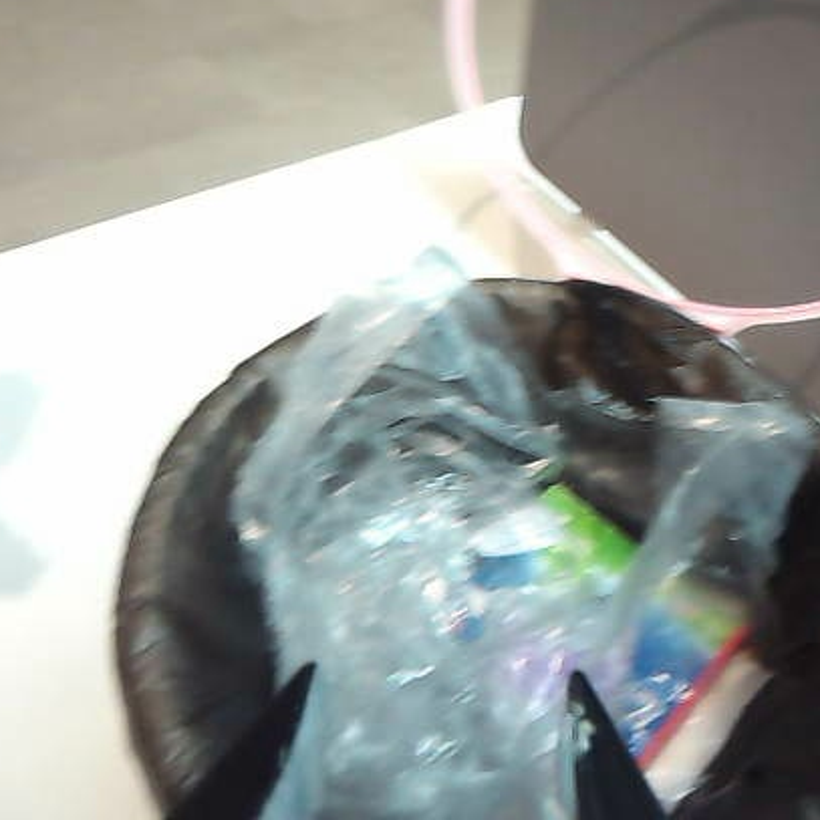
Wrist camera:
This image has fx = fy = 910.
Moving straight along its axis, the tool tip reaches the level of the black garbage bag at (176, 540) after fourteen centimetres.
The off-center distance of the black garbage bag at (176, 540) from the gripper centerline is ten centimetres to the left.
